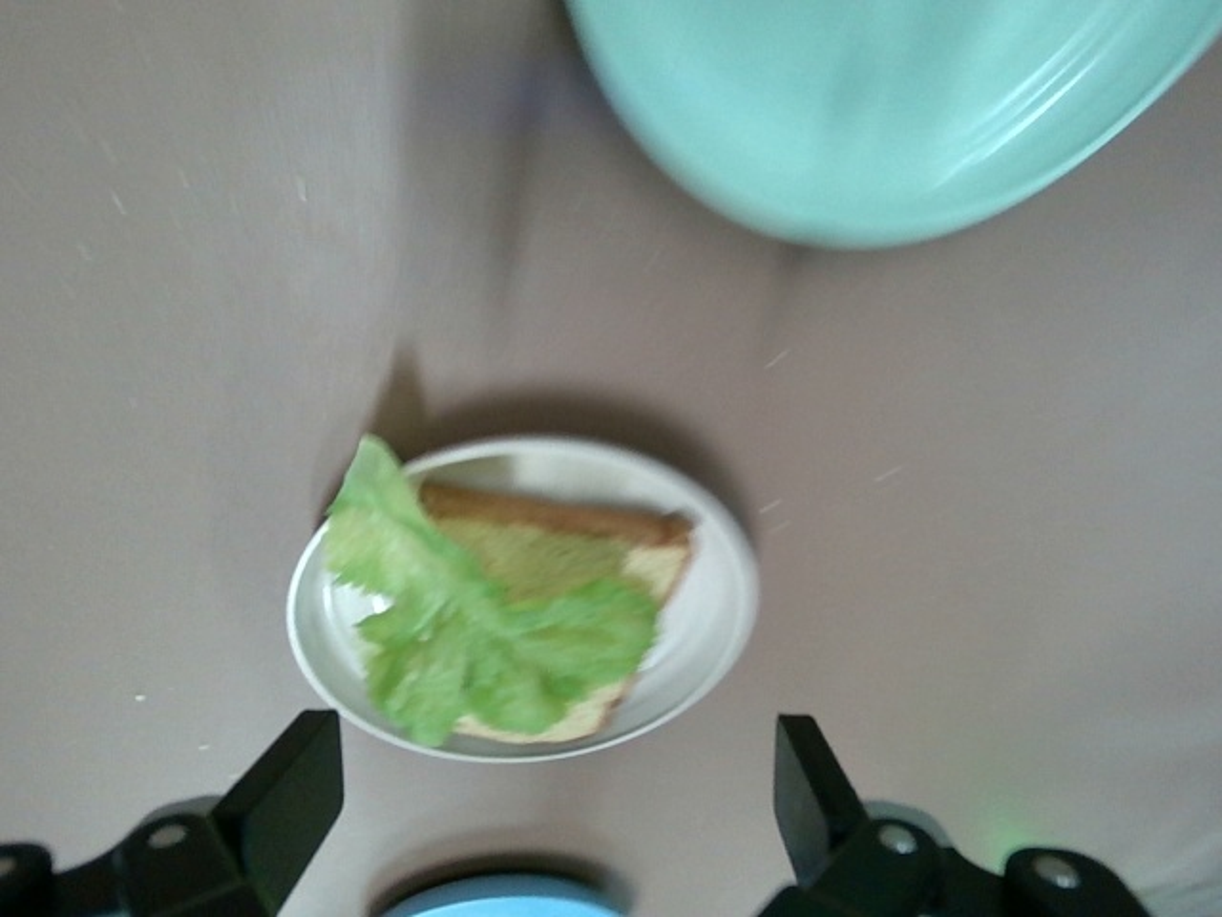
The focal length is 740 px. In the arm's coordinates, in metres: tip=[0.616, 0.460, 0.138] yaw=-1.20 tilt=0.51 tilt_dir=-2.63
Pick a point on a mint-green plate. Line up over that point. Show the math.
Mint-green plate: pixel (829, 123)
Where the gripper would land: (551, 392)
Gap right in the image ≈ 0.092 m
Gap up in the image ≈ 0.096 m
Image right, in the arm's axes = (cos(yaw), sin(yaw)) = (cos(-1.20), sin(-1.20)) = (0.362, -0.932)
Image up, in the arm's axes = (-sin(yaw), cos(yaw)) = (0.932, 0.362)
Move = gap right × image right + gap up × image up = 0.092 × (0.362, -0.932) + 0.096 × (0.932, 0.362) = (0.123, -0.051) m
Target = tip + move = (0.616, 0.460) + (0.123, -0.051) = (0.739, 0.409) m
Distance to move = √(0.123² + (-0.051)²) = 0.133 m
Lined up to begin with (within 0.02 m)? 0.133 ≥ 0.02, so no
